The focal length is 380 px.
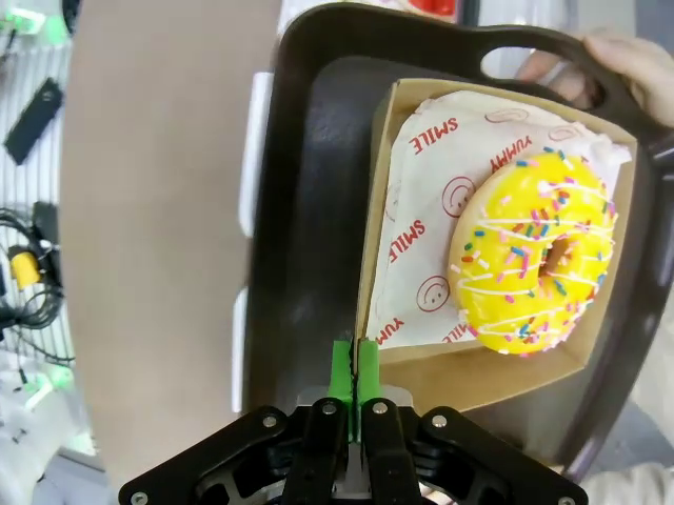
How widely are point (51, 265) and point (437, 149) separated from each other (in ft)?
2.11

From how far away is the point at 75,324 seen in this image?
1.377 ft

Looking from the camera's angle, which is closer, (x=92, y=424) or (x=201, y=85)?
(x=201, y=85)

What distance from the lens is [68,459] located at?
5.230 feet

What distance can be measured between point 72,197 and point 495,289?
45.6 centimetres

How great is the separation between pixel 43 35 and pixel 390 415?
720mm

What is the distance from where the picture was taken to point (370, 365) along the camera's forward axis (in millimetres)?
125

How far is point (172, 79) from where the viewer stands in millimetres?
352

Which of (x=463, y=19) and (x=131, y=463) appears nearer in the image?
(x=463, y=19)

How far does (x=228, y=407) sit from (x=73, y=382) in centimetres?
39.9

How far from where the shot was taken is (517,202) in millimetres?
124

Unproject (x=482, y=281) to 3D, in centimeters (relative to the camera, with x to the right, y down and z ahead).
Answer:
(5.4, 0.8, 13.5)

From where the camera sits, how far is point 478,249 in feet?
0.43

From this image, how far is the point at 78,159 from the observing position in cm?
36.4

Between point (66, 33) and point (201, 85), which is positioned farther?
point (66, 33)

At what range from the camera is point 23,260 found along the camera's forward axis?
49.2 centimetres

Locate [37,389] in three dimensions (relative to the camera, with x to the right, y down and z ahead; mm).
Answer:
(-590, 253, 552)
